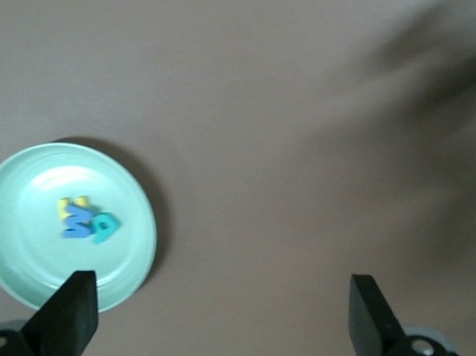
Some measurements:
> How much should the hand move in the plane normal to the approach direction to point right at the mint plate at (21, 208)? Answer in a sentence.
Move the gripper 25.2 centimetres to the left and 5.1 centimetres down.
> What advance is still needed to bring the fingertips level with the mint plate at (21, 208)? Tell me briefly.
Approximately 31.8 centimetres.
